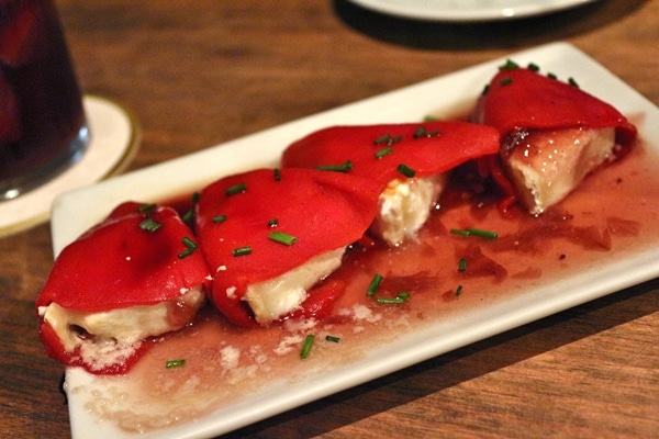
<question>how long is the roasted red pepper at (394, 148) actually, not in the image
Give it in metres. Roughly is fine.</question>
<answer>Approximately 0.07 meters</answer>
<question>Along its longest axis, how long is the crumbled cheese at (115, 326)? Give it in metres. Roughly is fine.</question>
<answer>Approximately 0.05 meters</answer>
